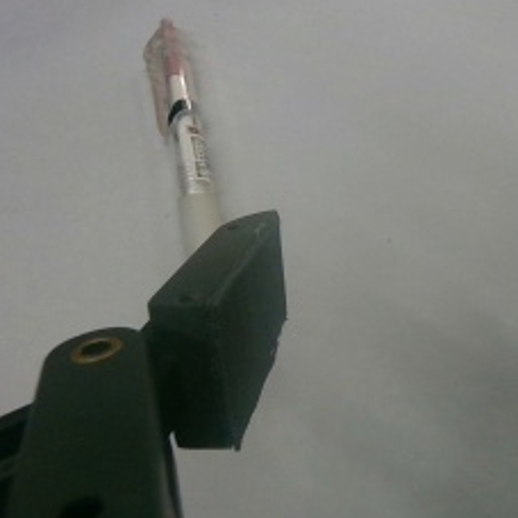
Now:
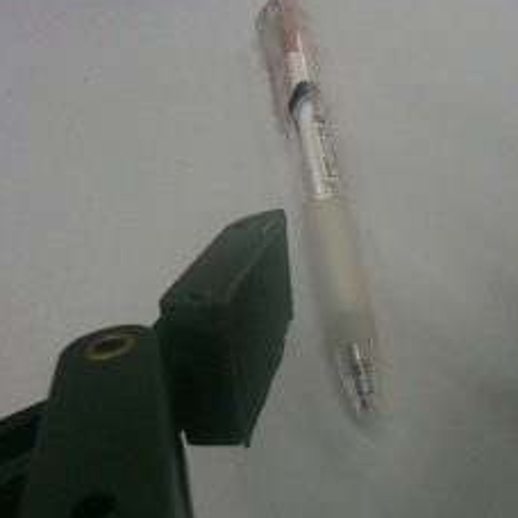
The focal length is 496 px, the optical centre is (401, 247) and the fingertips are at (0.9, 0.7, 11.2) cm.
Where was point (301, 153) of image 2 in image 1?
[177, 159]
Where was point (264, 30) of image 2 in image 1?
[151, 59]
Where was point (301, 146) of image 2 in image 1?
[178, 154]
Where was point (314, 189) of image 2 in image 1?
[188, 187]
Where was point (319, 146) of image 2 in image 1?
[191, 152]
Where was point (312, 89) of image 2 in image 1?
[189, 106]
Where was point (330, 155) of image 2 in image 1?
[201, 159]
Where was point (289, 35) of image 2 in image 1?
[171, 61]
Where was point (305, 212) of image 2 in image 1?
[179, 207]
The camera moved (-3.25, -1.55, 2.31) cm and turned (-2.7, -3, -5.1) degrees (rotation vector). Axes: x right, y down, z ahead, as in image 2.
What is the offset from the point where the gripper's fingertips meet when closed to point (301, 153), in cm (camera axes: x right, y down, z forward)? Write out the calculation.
In image 1: (177, 159)
Lens distortion: small
Without the rotation = (177, 159) rotated by (2.7, 3, 5.1) degrees = (215, 119)
Parallax in x = 215 - 301 = -86 px
Pixels from centre = 215 - 401 = -186 px
Depth = (focal length · move right - pixels from centre · move ahead) / parallax = (496 · (-3.25) - (-186) · 2.31) / (-86) = (-1612 - (-429.66)) / (-86) = -1182.34 / (-86) = 13.7 cm
Right of the camera = (x - centre x) · depth / focal length = (301 - 401) · 13.7 / 496 = -2.8 cm
Down from the camera = (y - centre y) · depth / focal length = (153 - 247) · 13.7 / 496 = -2.6 cm
Offset = (right, down, depth) - fingertips = (-2.8, -2.6, 13.7) - (0.9, 0.7, 11.2) = (-3.7, -3.3, 2.5) cm
If I closed now, would that point be between the fingertips? no
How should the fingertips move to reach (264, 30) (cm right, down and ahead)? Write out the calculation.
In image 1: (151, 59)
Lens distortion: small
Without the rotation = (151, 59) rotated by (2.7, 3, 5.1) degrees = (197, 16)
Parallax in x = 197 - 264 = -67 px
Pixels from centre = 197 - 401 = -204 px
Depth = (focal length · move right - pixels from centre · move ahead) / parallax = (496 · (-3.25) - (-204) · 2.31) / (-67) = (-1612 - (-471.24)) / (-67) = -1140.76 / (-67) = 17.0 cm
Right of the camera = (x - centre x) · depth / focal length = (264 - 401) · 17.0 / 496 = -4.7 cm
Down from the camera = (y - centre y) · depth / focal length = (30 - 247) · 17.0 / 496 = -7.4 cm
Offset = (right, down, depth) - fingertips = (-4.7, -7.4, 17.0) - (0.9, 0.7, 11.2) = (-5.6, -8.1, 5.8) cm
If I closed now, would that point be between the fingertips? no
